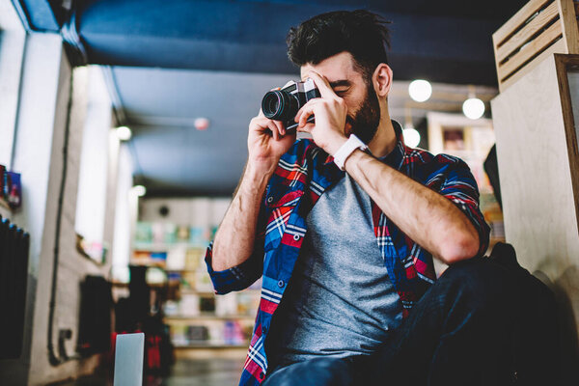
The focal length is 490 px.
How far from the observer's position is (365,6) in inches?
133

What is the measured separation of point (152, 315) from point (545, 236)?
4.21m

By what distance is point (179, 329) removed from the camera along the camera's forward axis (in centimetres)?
739

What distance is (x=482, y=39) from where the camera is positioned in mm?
3539

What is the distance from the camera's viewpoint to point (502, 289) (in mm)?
755

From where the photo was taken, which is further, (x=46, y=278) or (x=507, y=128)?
(x=46, y=278)

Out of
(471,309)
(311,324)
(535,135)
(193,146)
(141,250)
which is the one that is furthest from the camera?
(141,250)

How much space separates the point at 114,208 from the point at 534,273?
16.6 feet

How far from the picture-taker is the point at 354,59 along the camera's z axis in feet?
4.00

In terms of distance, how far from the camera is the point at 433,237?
89cm

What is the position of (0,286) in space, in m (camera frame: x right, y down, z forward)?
(-1.25, 0.40, 2.13)

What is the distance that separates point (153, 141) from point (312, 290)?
5.60m

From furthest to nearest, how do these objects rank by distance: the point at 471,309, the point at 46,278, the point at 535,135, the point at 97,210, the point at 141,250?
the point at 141,250 → the point at 97,210 → the point at 46,278 → the point at 535,135 → the point at 471,309

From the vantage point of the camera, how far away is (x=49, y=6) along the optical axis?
2748mm

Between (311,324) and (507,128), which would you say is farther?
(507,128)

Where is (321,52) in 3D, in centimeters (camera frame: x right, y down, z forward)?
(8, -35, 122)

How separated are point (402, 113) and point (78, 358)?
12.7ft

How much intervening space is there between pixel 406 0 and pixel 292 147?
263cm

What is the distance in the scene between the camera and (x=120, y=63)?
3.37 metres

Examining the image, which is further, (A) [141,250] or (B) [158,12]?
(A) [141,250]

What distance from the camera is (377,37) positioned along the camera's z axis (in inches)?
50.9

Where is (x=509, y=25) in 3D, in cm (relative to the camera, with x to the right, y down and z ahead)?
(64, -49, 144)

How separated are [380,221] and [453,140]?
13.9ft
